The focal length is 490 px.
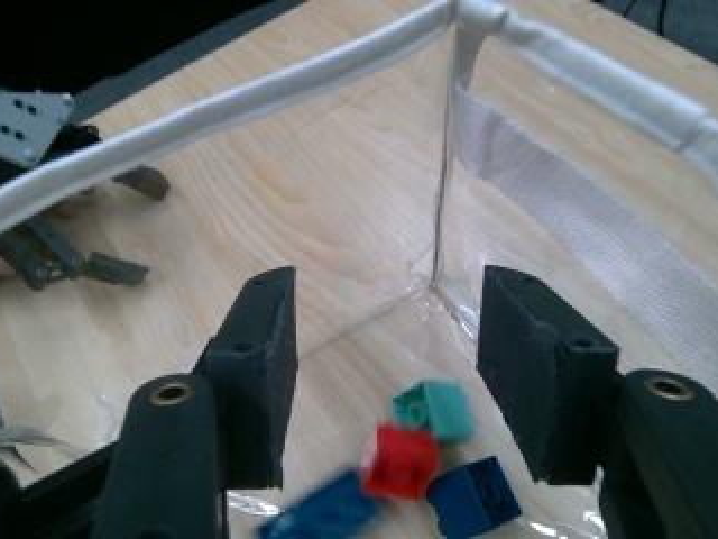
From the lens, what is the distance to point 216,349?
71mm

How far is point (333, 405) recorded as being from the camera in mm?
298

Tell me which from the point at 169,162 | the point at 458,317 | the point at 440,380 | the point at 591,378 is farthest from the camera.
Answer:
the point at 169,162

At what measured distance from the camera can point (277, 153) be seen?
1.332 feet

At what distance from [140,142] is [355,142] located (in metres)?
0.286

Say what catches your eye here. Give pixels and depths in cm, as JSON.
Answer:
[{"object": "blue brick", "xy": [474, 497], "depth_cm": 23.9}, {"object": "red brick", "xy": [400, 459], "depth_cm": 23.6}, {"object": "green brick", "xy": [438, 409], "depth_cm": 26.6}]

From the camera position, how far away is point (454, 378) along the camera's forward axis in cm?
30.0

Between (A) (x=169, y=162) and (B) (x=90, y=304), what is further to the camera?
(A) (x=169, y=162)

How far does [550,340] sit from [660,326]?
0.111m

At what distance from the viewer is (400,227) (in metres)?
0.358

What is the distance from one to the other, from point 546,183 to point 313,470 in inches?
8.01

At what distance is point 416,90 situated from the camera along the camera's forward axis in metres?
0.428

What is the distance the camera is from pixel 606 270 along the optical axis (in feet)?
0.569

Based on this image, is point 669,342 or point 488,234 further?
point 488,234

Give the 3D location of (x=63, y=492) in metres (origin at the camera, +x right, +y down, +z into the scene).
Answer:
(-0.037, 0.028, 0.060)

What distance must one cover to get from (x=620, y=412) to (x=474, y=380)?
0.236 meters

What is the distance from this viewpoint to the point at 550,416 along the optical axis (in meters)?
0.075

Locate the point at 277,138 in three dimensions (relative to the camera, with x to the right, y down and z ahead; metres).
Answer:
(-0.070, -0.113, 0.416)
